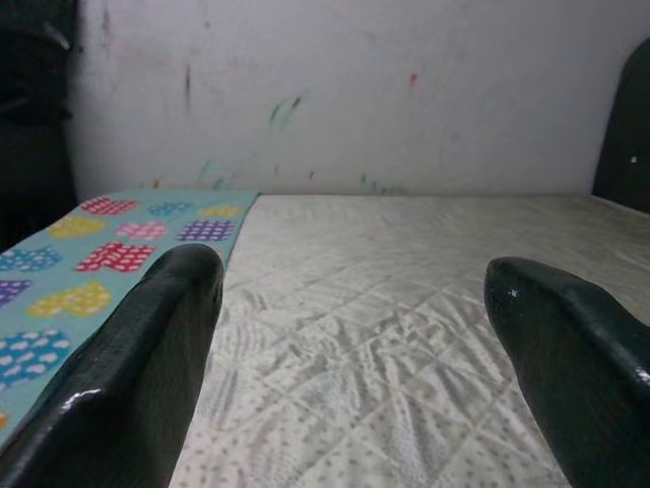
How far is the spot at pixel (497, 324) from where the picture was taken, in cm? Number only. 9.8
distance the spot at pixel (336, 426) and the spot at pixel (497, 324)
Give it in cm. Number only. 40.2
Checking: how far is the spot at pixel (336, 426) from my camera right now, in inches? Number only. 17.9
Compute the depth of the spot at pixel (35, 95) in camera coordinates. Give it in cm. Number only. 101.1
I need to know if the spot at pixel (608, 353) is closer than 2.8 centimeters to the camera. No
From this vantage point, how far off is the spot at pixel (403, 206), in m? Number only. 1.298
